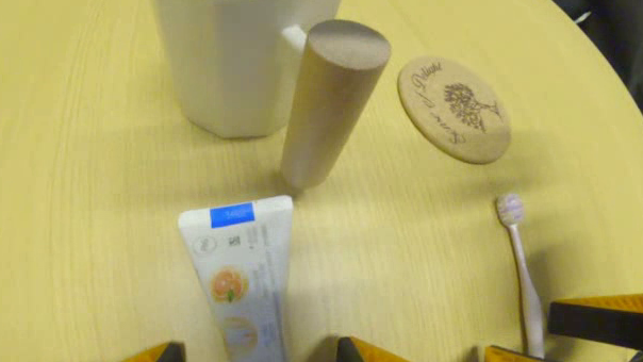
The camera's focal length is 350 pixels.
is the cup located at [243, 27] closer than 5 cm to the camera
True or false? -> False.
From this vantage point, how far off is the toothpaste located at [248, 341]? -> 14.3 cm.
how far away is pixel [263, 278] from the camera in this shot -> 15.6 cm.
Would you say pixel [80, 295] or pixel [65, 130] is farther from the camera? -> Pixel [65, 130].
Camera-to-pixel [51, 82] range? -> 17.1 cm.
